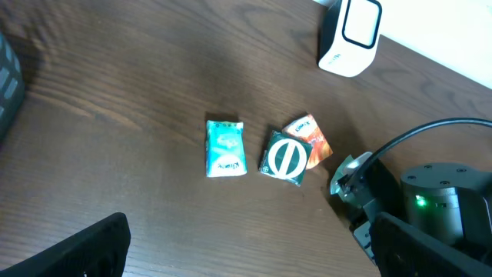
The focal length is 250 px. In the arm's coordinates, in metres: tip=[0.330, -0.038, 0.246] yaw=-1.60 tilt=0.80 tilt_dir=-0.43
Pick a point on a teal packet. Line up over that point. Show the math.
Teal packet: pixel (226, 158)
Going straight down, the gripper lands at: (175, 212)
Gap right in the picture ~ 0.056 m
Gap up in the picture ~ 0.070 m
Picture right, in the arm's axes = (cos(yaw), sin(yaw)) = (cos(-1.60), sin(-1.60)) = (-0.029, -1.000)
Picture up, in the arm's axes = (-sin(yaw), cos(yaw)) = (1.000, -0.029)
Move = gap right * picture right + gap up * picture up = 0.056 * (-0.029, -1.000) + 0.070 * (1.000, -0.029) = (0.068, -0.058) m
Goal = tip + move = (0.330, -0.038) + (0.068, -0.058) = (0.398, -0.096) m
Distance to move = sqrt(0.068**2 + (-0.058)**2) = 0.089 m
Lined up to begin with (within 0.02 m)? 0.089 >= 0.02, so no
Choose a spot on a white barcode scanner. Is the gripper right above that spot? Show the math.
White barcode scanner: pixel (349, 37)
Going straight down, the gripper lands at: (175, 212)
Gap right in the picture ~ 0.251 m
Gap up in the picture ~ 0.281 m
Picture right, in the arm's axes = (cos(yaw), sin(yaw)) = (cos(-1.60), sin(-1.60)) = (-0.029, -1.000)
Picture up, in the arm's axes = (-sin(yaw), cos(yaw)) = (1.000, -0.029)
Move = gap right * picture right + gap up * picture up = 0.251 * (-0.029, -1.000) + 0.281 * (1.000, -0.029) = (0.274, -0.259) m
Goal = tip + move = (0.330, -0.038) + (0.274, -0.259) = (0.604, -0.297) m
Distance to move = sqrt(0.274**2 + (-0.259)**2) = 0.377 m
Lined up (within 0.02 m)? 0.377 >= 0.02, so no
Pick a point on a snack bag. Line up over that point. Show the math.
Snack bag: pixel (303, 129)
Going straight down, the gripper lands at: (175, 212)
Gap right in the picture ~ 0.179 m
Gap up in the picture ~ 0.124 m
Picture right, in the arm's axes = (cos(yaw), sin(yaw)) = (cos(-1.60), sin(-1.60)) = (-0.029, -1.000)
Picture up, in the arm's axes = (-sin(yaw), cos(yaw)) = (1.000, -0.029)
Move = gap right * picture right + gap up * picture up = 0.179 * (-0.029, -1.000) + 0.124 * (1.000, -0.029) = (0.119, -0.183) m
Goal = tip + move = (0.330, -0.038) + (0.119, -0.183) = (0.449, -0.221) m
Distance to move = sqrt(0.119**2 + (-0.183)**2) = 0.218 m
Lined up to begin with (within 0.02 m)? 0.218 >= 0.02, so no
